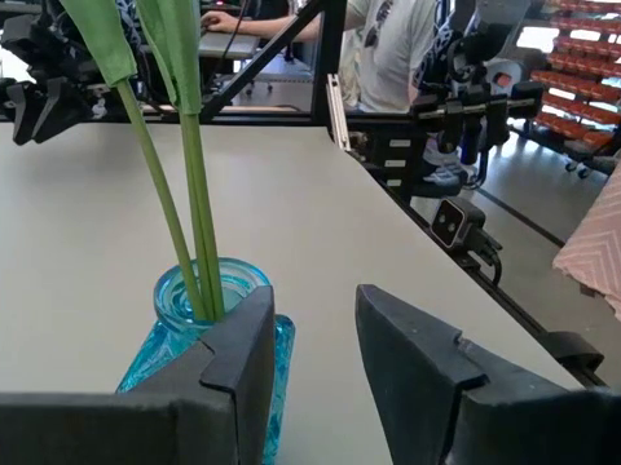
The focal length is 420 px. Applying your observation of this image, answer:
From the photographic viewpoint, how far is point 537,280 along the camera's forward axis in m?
2.056

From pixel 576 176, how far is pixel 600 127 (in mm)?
482

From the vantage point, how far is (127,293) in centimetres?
33.9

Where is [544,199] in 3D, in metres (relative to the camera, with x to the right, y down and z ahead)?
(1.551, -0.220, 2.930)

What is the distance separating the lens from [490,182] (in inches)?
122.68

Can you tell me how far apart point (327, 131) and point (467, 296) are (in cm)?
47.8

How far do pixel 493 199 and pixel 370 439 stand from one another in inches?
112.36

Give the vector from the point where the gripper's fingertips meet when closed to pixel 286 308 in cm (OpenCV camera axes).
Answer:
(-2.1, 4.3, 24.2)

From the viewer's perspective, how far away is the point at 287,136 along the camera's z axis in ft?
2.420

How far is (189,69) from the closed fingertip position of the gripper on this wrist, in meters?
0.093

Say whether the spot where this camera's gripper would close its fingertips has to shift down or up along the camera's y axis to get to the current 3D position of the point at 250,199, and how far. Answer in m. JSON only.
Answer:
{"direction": "up", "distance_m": 0.061}

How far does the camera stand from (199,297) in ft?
0.528

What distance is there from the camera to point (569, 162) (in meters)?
3.651

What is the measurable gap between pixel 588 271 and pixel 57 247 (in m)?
2.302

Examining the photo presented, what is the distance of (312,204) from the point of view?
524 millimetres

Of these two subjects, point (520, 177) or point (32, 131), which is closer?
point (32, 131)

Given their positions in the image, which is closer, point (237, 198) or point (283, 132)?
point (237, 198)

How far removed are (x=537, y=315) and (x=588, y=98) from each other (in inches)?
106.59

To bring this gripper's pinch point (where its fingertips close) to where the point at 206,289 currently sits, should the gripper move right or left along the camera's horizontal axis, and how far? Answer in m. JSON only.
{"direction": "left", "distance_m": 0.041}

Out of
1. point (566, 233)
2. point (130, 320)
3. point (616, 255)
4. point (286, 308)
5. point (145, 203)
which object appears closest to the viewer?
point (130, 320)

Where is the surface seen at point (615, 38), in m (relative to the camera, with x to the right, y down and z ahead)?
(2.424, -1.557, 3.564)

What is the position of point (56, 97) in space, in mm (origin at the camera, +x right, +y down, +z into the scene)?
(-298, -159, 465)

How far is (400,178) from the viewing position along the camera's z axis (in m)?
0.922

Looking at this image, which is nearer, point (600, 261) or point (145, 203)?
point (145, 203)

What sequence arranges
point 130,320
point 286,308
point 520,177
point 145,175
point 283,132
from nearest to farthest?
point 130,320, point 286,308, point 145,175, point 283,132, point 520,177

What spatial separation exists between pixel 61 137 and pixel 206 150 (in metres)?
0.229

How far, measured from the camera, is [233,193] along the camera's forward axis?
1.717ft
